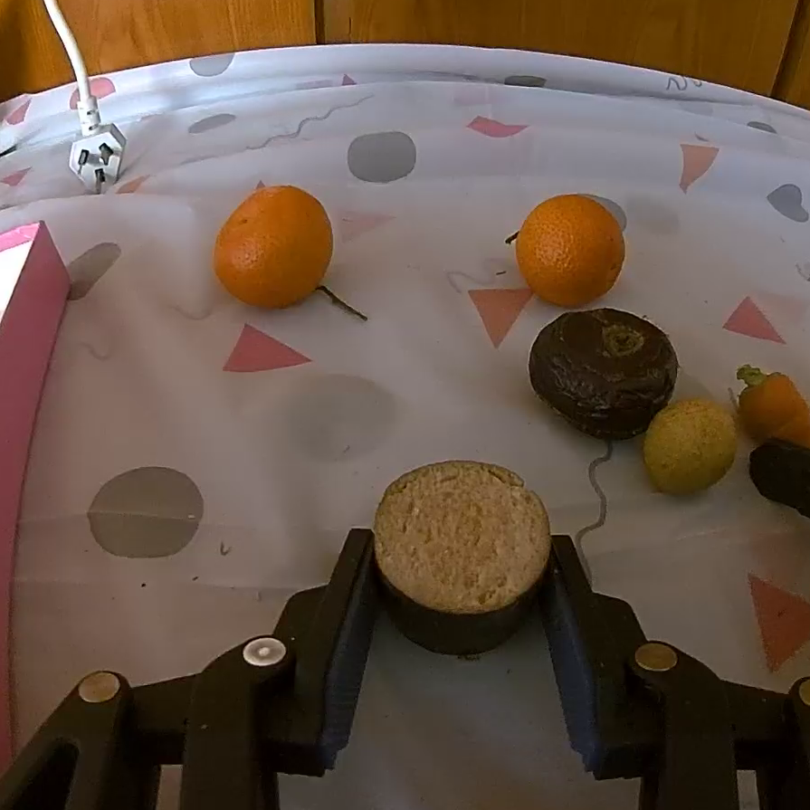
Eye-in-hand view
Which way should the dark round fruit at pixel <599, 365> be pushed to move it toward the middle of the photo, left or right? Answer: left
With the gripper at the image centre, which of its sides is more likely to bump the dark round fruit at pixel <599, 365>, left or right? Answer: right
